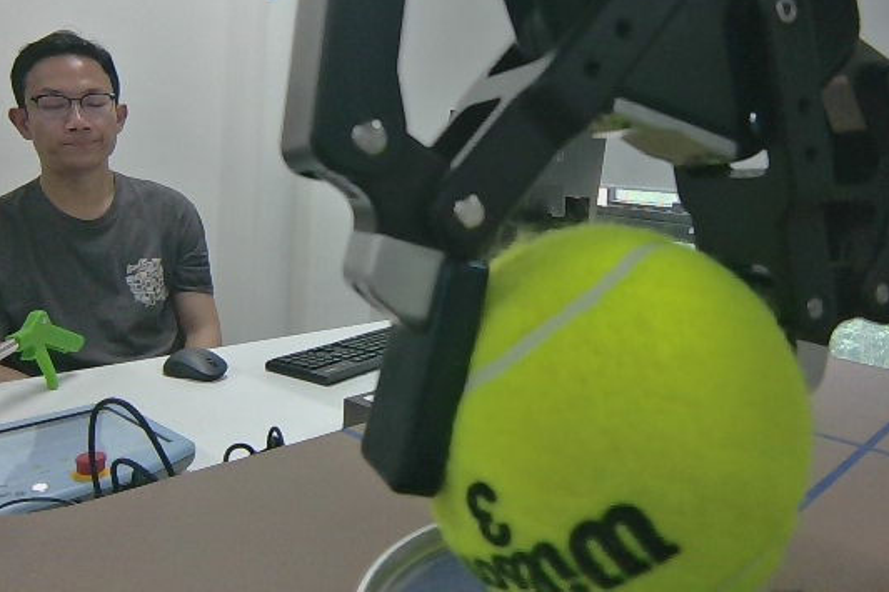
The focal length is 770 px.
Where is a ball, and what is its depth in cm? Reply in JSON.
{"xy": [621, 432], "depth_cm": 11.6}
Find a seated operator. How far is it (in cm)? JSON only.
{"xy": [87, 227], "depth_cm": 149.7}
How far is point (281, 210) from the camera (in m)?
2.651
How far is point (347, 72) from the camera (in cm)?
12.0
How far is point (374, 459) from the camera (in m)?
0.133
